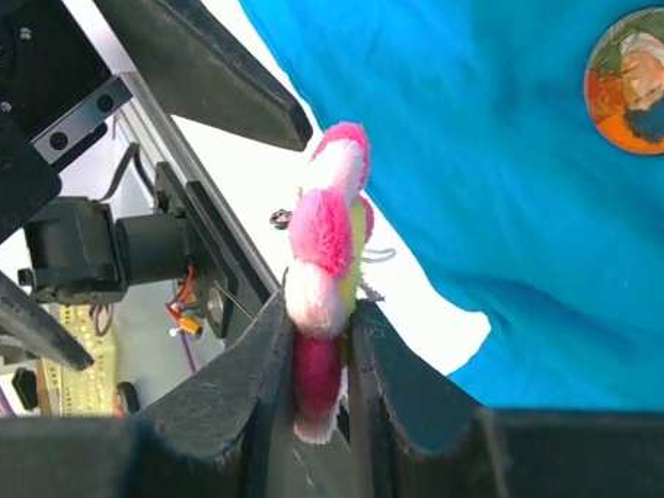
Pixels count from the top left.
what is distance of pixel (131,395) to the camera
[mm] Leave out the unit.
888

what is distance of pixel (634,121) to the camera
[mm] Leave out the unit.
194

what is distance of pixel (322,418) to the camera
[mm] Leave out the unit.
126

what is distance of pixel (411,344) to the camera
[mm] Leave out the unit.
320

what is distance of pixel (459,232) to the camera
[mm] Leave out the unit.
276

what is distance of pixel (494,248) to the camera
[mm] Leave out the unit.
260

